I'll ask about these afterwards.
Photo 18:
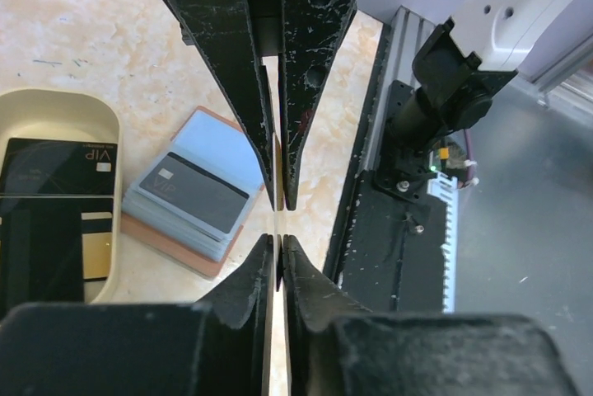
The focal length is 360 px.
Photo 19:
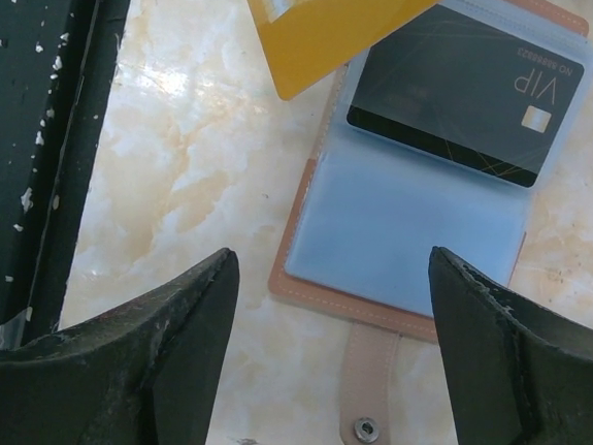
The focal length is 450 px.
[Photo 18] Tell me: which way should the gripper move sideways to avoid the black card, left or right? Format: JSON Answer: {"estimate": "right"}
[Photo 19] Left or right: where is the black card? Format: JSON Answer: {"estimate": "right"}
